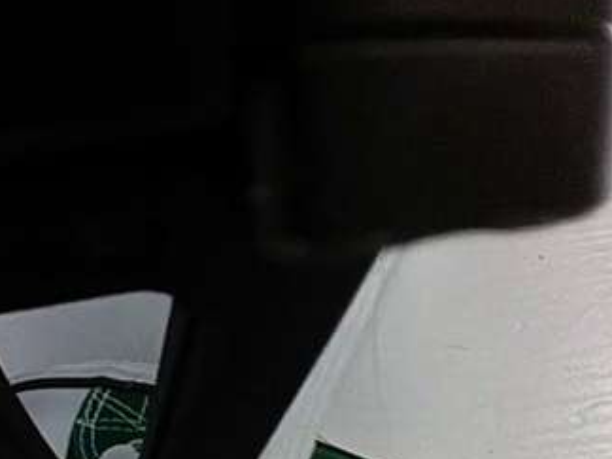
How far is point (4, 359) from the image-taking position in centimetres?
23.1

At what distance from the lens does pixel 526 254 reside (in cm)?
18.5

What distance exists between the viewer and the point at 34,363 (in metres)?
0.225

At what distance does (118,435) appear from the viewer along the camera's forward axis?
0.156 metres

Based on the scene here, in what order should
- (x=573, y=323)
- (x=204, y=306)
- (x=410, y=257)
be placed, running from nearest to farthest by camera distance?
1. (x=204, y=306)
2. (x=573, y=323)
3. (x=410, y=257)

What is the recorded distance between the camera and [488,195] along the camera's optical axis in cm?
2.8

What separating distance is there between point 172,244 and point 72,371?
0.178 m

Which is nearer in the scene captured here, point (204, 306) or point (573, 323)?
point (204, 306)

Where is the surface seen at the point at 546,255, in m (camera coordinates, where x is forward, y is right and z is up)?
(0.183, 0.072, -0.006)

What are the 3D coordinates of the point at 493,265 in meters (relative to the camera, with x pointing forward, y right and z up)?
(0.187, 0.056, -0.010)

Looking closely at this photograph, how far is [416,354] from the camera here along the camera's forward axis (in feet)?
0.605

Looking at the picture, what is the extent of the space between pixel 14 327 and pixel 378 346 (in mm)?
145

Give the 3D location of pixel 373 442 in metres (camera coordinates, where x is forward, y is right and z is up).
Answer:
(0.178, 0.021, -0.061)

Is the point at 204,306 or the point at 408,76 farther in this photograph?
the point at 204,306

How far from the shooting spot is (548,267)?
182 millimetres

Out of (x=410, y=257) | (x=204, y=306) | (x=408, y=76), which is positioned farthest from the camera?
(x=410, y=257)

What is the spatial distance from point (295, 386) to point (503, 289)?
0.436 ft

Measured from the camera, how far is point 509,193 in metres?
0.028

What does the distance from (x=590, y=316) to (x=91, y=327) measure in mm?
168

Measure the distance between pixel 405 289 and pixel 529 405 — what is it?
0.166ft

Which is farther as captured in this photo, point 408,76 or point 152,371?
point 152,371

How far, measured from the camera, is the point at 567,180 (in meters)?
0.028
